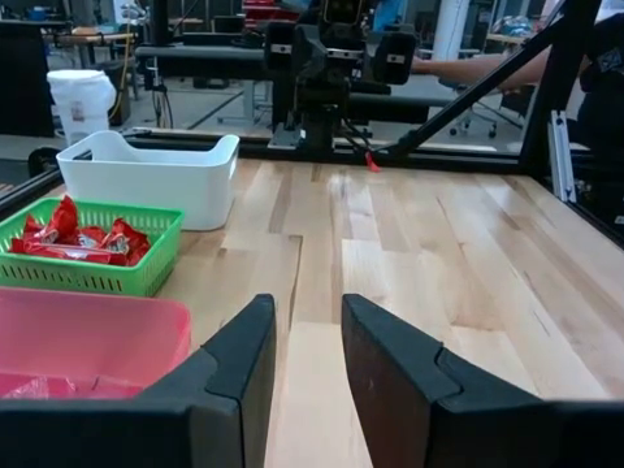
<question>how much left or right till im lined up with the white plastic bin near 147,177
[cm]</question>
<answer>Roughly 14.5 cm left.</answer>
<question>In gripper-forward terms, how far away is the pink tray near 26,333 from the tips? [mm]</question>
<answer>135 mm more.</answer>
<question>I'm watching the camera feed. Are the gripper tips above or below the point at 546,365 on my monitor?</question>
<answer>The gripper tips appear above the point at 546,365 in the frame.</answer>
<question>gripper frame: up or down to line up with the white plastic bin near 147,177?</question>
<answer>You'd move down.</answer>
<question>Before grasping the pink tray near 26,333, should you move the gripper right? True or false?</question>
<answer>false</answer>
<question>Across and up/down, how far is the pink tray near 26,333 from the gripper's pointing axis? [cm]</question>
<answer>Shift 16.9 cm left and 9.5 cm down.</answer>
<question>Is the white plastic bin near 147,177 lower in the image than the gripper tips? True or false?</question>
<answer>False.</answer>
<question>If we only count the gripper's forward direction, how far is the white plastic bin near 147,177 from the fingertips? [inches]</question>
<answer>Around 13.8 in forward.</answer>
